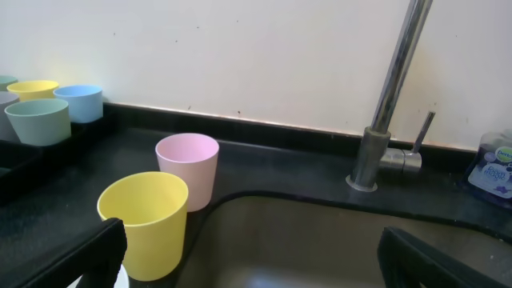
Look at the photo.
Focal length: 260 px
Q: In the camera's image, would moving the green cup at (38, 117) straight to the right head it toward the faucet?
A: yes
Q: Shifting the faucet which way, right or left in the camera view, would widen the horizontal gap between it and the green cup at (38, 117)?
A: right
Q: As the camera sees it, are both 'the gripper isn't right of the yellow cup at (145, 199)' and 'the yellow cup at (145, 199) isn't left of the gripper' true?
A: no
